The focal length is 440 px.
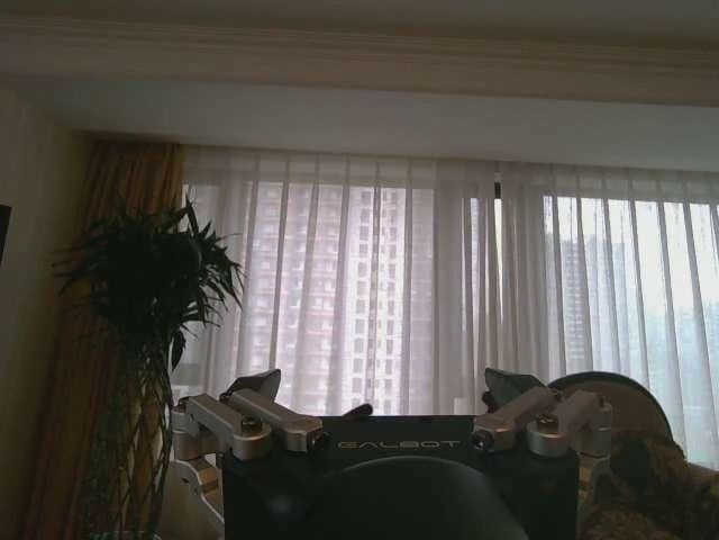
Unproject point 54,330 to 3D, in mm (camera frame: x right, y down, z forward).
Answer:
(-1692, 299, 2406)

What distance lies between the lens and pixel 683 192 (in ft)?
9.437

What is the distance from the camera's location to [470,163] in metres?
2.852

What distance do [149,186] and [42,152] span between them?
533mm

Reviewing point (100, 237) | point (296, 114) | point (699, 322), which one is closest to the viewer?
point (100, 237)

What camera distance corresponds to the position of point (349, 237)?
2716 millimetres

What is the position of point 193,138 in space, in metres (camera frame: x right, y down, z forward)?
(-0.979, -0.790, 2.550)

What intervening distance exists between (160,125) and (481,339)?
85.47 inches

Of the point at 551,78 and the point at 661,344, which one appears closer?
the point at 551,78

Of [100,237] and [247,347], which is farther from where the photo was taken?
[247,347]

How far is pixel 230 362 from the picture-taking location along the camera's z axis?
2.566 meters

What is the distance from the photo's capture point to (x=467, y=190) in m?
2.816

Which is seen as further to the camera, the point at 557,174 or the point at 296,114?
the point at 557,174

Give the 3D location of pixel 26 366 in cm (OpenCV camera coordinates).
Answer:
(-170.6, 45.8, 222.1)

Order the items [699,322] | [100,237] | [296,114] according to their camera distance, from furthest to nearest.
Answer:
[699,322]
[296,114]
[100,237]

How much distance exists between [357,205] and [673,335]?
6.832 feet

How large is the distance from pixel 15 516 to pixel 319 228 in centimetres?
216.3

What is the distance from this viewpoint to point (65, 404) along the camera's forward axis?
2330mm

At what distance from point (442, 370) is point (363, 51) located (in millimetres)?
1730

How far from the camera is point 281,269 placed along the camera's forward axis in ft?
8.738

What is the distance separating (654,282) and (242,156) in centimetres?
269.7

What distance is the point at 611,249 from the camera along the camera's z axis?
2790mm

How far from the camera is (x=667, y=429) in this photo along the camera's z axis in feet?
6.261
